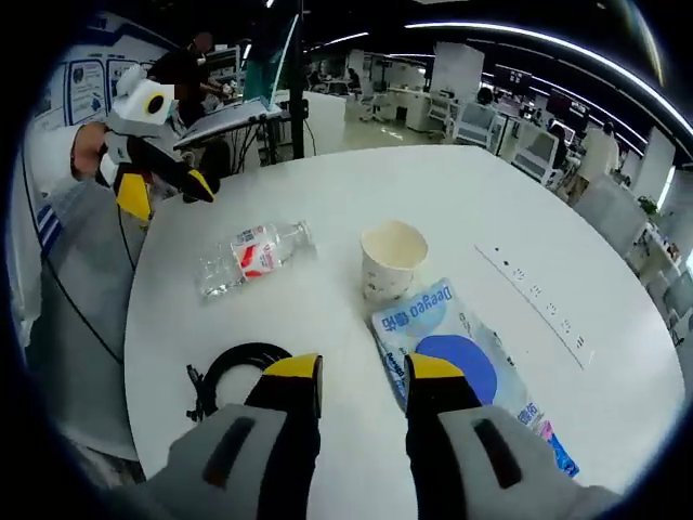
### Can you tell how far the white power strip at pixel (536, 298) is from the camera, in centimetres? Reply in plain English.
27.3 cm from the camera.

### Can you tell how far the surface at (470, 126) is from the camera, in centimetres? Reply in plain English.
225.2 cm from the camera.

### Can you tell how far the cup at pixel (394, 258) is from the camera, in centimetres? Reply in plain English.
24.9 cm from the camera.

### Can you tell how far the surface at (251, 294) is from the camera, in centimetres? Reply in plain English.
26.3 cm from the camera.

